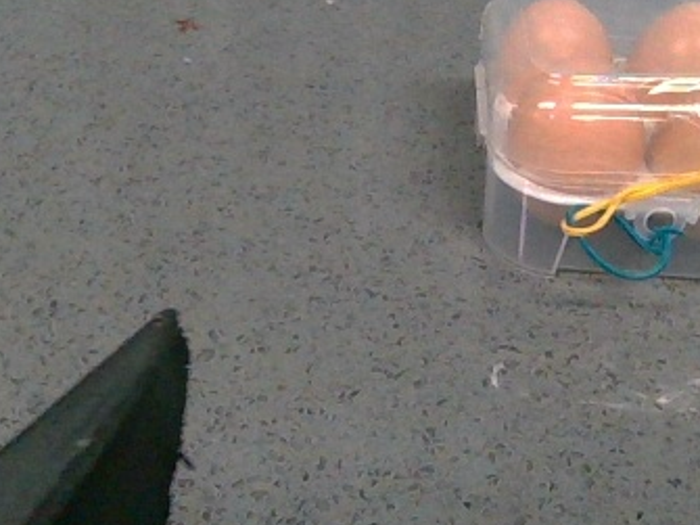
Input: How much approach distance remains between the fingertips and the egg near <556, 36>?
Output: 7.4 in
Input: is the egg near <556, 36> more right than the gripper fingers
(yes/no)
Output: Yes
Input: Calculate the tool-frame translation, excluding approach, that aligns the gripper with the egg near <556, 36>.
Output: 1.9 in to the right, then 1.3 in down
